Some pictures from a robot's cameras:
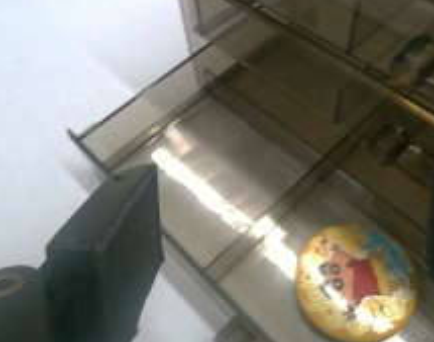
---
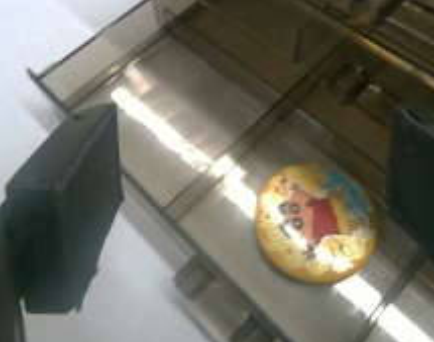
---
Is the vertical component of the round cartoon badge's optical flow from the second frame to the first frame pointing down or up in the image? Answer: Down
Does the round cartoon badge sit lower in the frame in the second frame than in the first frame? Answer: No
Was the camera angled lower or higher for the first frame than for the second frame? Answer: Higher
